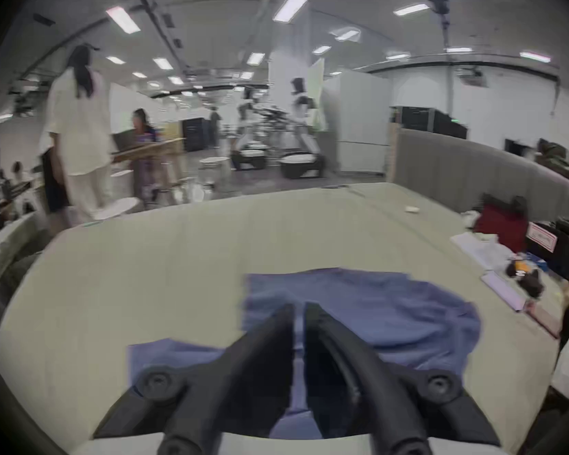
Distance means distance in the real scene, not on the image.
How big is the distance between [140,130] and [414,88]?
25.272 ft

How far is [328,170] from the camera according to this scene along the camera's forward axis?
3347 millimetres

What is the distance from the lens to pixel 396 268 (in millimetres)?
417

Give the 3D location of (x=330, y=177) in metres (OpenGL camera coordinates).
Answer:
(0.720, 0.796, -2.954)

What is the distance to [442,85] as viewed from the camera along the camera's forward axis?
3558 millimetres

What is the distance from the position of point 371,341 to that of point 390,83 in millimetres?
3681

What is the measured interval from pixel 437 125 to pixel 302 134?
2901 millimetres

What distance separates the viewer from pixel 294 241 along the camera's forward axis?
540 mm

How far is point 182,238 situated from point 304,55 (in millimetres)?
6230

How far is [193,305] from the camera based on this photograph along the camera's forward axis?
34.0cm

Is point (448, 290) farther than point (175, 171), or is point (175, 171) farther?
point (175, 171)

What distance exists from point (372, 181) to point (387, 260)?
2.74 m

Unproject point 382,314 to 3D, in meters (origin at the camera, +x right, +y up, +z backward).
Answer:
(0.173, -0.158, -0.298)

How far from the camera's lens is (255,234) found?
575mm

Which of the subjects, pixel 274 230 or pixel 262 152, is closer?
pixel 274 230

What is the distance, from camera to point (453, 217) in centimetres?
63.5

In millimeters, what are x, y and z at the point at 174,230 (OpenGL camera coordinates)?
(-373, -14, -599)

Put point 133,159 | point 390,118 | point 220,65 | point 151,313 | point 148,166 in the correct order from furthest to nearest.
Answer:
1. point 220,65
2. point 390,118
3. point 148,166
4. point 133,159
5. point 151,313

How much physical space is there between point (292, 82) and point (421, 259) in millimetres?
2918

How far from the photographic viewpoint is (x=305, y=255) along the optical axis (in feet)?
1.58

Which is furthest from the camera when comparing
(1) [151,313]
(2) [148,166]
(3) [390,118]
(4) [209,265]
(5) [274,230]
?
(3) [390,118]

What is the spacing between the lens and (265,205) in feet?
2.51

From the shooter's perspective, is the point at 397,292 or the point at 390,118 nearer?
the point at 397,292
